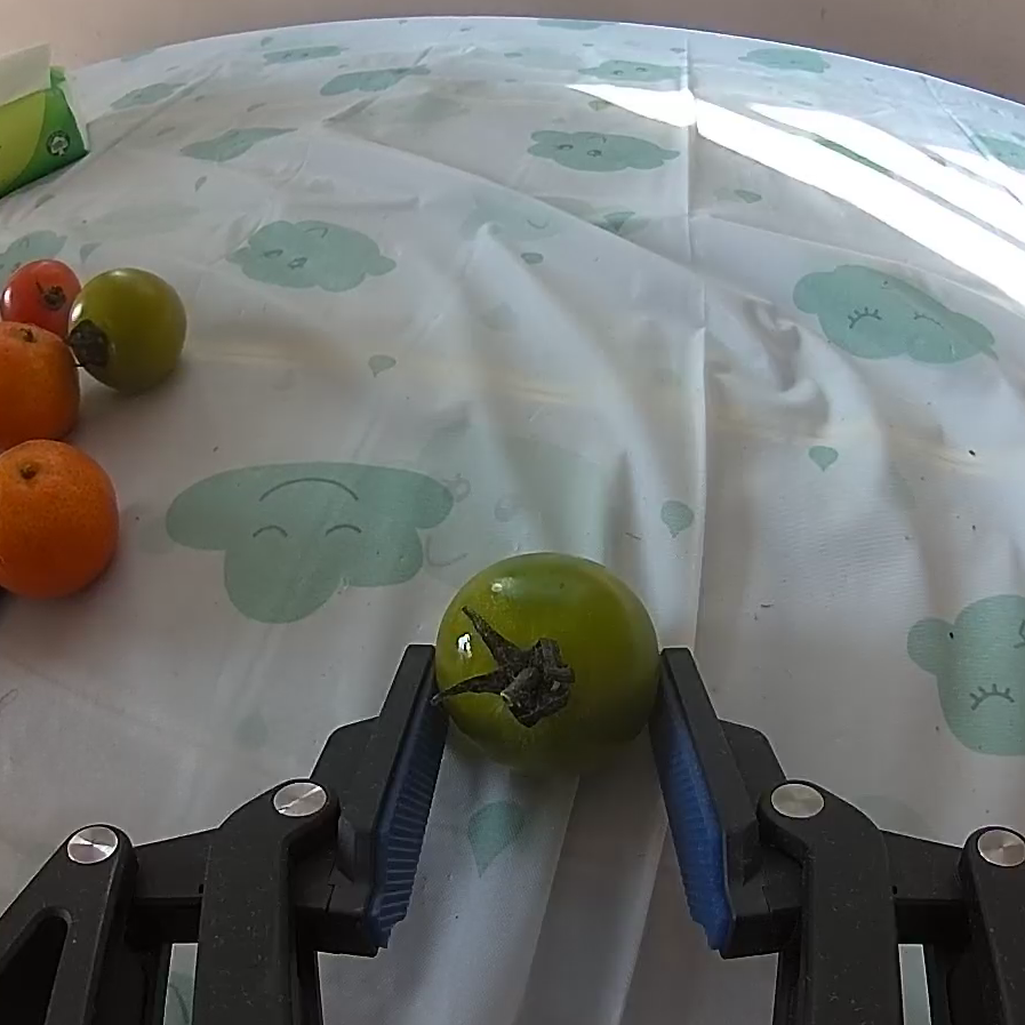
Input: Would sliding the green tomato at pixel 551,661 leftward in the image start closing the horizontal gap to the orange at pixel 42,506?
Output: yes
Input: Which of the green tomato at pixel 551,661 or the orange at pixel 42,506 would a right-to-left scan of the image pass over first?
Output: the green tomato
